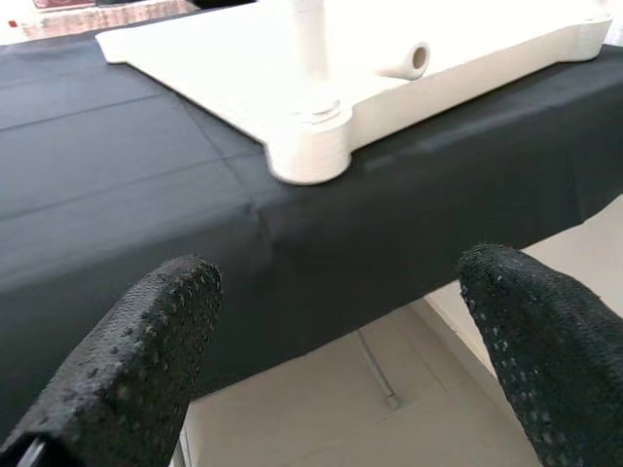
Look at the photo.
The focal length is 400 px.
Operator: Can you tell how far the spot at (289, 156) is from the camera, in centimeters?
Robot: 23.1 centimeters
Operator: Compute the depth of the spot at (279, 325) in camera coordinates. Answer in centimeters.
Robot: 24.6 centimeters
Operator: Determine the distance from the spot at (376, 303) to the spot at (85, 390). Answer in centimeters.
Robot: 22.8 centimeters
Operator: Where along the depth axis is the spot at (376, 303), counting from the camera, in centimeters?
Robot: 27.0 centimeters
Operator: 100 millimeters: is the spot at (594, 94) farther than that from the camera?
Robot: yep
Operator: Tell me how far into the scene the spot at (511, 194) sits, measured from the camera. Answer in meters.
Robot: 0.285 meters
